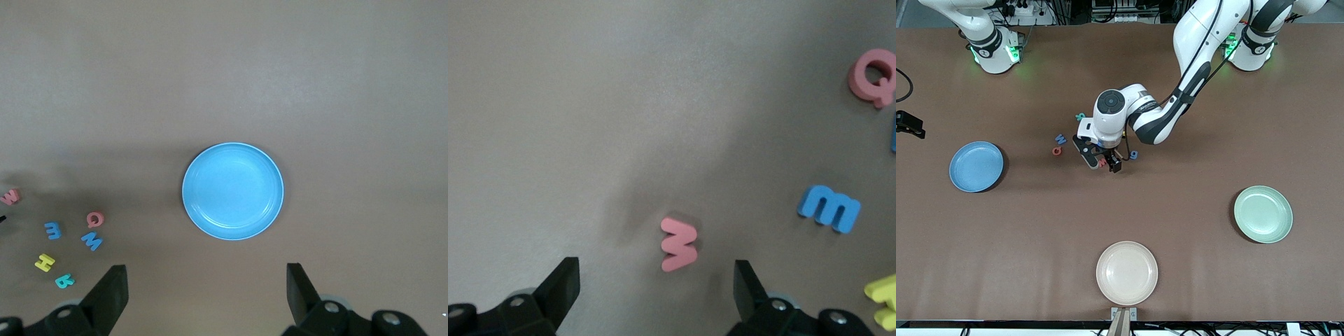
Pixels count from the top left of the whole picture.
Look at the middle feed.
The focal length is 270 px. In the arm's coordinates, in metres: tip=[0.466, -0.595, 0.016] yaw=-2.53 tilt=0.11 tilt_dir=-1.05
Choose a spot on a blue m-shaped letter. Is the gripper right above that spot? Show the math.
Blue m-shaped letter: at (829, 207)
Spot straight below the gripper: (659, 260)
Offset right in the image ≈ 0.117 m
Offset up in the image ≈ 0.036 m
Image right, in the arm's axes = (cos(yaw), sin(yaw)) = (cos(-2.53), sin(-2.53)) = (-0.819, -0.574)
Image up, in the arm's axes = (-sin(yaw), cos(yaw)) = (0.574, -0.819)
Move = offset right * image right + offset up * image up = 0.117 * (-0.819, -0.574) + 0.036 * (0.574, -0.819) = (-0.075, -0.097) m
Goal = tip + move = (0.466, -0.595) + (-0.075, -0.097) = (0.391, -0.692) m
Length of the move = sqrt((-0.075)^2 + (-0.097)^2) = 0.123 m
Lined up (within 0.02 m)? 0.123 >= 0.02, so no
